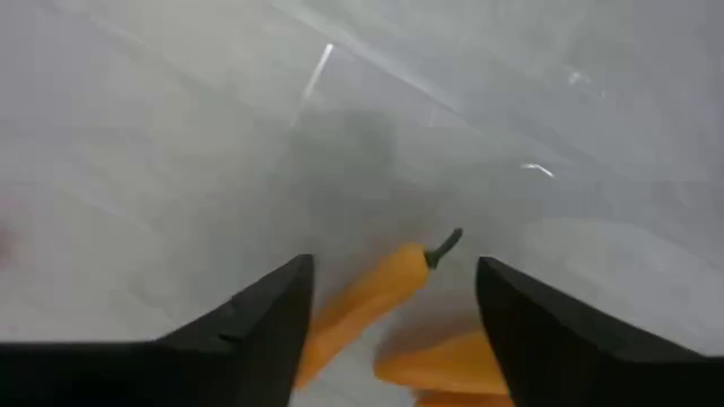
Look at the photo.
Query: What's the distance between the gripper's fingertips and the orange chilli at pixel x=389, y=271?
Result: 0.6 centimetres
